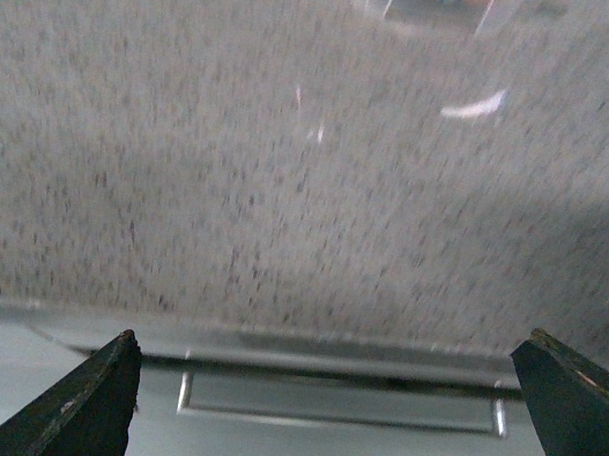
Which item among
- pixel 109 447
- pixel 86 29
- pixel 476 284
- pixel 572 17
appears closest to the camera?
pixel 109 447

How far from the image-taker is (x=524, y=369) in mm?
99

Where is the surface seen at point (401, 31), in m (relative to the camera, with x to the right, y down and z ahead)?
(0.051, -0.104, 0.252)

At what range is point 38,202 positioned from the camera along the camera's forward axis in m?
0.183

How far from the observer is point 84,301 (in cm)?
17.0

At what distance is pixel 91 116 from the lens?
202 mm

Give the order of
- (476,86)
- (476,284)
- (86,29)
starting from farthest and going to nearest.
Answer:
(476,86) > (86,29) > (476,284)

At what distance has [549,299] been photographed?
0.197m

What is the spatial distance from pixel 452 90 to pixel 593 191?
0.083 metres

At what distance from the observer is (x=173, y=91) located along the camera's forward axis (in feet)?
0.701

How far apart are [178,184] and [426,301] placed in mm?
114

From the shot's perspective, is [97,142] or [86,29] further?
[86,29]

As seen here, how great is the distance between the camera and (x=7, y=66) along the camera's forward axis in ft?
0.681

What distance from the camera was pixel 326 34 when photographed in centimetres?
24.3

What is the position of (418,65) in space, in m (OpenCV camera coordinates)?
(0.059, -0.084, 0.243)

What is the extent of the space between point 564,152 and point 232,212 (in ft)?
0.543

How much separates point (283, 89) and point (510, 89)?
11.9cm

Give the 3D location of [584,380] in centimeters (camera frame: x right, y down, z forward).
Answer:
(5.0, 2.7, 8.2)

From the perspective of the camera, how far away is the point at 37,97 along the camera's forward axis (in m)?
0.203

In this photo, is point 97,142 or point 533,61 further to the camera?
point 533,61

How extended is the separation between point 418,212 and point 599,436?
0.133 metres
